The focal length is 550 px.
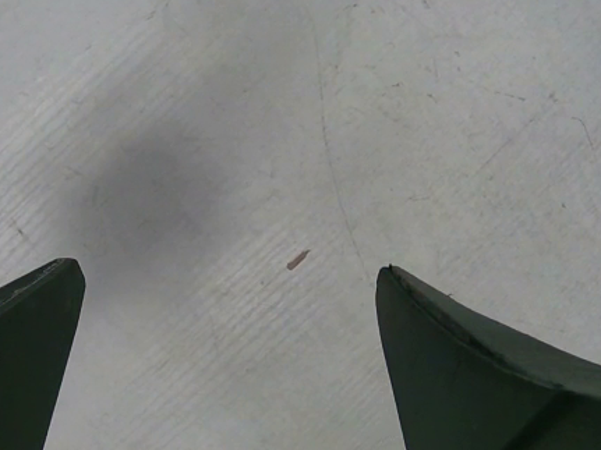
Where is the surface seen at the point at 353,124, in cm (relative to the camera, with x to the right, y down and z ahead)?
(2.3, -4.5, 24.7)

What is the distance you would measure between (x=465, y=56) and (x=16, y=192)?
0.206 m

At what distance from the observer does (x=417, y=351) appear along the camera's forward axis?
0.118m

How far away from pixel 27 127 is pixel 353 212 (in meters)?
0.144

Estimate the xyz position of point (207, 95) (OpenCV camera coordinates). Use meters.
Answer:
(-0.039, -0.054, 0.226)

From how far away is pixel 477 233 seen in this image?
0.274 meters

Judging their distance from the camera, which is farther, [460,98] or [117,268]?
[460,98]

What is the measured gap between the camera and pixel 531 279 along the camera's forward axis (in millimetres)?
287

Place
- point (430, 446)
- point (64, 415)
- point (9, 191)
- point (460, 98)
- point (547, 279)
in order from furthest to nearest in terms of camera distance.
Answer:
point (547, 279), point (460, 98), point (64, 415), point (9, 191), point (430, 446)

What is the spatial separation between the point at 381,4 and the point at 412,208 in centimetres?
9.2

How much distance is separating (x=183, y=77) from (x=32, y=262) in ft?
0.324

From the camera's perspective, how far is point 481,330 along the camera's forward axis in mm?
101

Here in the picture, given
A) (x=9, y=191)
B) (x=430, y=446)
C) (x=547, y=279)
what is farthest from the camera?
(x=547, y=279)

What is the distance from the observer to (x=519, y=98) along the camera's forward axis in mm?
269

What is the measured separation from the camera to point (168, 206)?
22.9 cm

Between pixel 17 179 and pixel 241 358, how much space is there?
124 mm

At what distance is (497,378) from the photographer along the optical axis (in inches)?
3.23

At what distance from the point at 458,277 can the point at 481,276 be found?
0.042 feet

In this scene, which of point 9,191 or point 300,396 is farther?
point 300,396

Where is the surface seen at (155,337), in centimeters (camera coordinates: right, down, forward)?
(-6.4, 4.9, 23.6)

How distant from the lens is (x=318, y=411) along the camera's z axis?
265 millimetres

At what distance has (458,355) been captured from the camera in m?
0.096

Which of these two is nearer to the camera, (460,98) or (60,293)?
(60,293)
